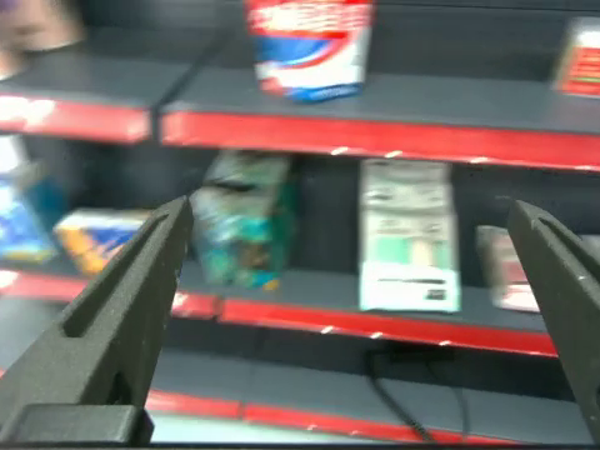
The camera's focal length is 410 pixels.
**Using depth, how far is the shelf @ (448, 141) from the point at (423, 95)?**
Estimated: 0.090 m.

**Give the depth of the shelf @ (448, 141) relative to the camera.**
Estimated at 0.486 m.

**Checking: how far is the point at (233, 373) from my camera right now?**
Its depth is about 1.092 m.

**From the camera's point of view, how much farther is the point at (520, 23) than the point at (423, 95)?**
Around 0.132 m, I think.

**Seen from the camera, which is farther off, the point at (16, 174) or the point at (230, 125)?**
The point at (16, 174) is further away.

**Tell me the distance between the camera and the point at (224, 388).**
1.061 m or so.

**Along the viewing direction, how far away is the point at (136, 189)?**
I'd estimate 1.041 m.

